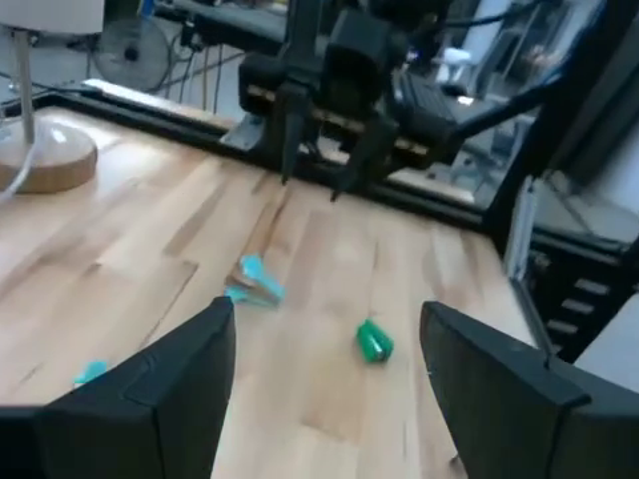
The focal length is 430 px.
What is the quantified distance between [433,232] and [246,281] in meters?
0.38

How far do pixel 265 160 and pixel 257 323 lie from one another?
36.1cm

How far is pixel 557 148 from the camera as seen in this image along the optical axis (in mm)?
617

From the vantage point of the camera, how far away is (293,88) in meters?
0.38

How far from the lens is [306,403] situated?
362 mm

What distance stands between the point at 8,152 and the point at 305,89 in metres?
0.34

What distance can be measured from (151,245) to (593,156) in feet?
13.35

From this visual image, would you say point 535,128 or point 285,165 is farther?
point 535,128

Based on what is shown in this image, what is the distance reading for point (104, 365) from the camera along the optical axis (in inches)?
12.98

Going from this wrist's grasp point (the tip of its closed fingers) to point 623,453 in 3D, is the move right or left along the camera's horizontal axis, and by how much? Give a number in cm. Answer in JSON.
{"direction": "right", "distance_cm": 3.2}

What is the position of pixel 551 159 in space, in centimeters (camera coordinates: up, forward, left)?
(11.3, 62.6, -32.5)

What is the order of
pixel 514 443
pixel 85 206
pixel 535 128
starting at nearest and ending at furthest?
pixel 514 443 → pixel 85 206 → pixel 535 128

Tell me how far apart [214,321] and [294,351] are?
32.5 centimetres

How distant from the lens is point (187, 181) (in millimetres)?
607

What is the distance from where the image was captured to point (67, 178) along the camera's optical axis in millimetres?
489

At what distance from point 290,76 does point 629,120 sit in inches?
154.36

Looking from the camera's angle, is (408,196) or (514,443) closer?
(514,443)

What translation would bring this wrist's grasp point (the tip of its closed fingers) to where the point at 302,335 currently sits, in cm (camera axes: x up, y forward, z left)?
(-7.4, 31.3, 2.0)

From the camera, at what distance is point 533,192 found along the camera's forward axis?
2.137 feet

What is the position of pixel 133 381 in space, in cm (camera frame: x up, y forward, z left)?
(-2.2, 6.4, 2.9)

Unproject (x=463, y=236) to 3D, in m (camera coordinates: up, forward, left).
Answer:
(0.005, 0.724, -0.236)

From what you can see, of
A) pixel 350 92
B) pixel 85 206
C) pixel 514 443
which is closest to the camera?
pixel 514 443

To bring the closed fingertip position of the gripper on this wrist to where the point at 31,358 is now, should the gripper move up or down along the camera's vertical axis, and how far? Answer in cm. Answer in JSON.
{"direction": "down", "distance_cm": 7.2}

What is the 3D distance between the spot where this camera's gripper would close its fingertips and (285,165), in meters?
0.29

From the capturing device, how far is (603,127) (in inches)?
137.04

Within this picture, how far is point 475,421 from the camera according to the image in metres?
0.08
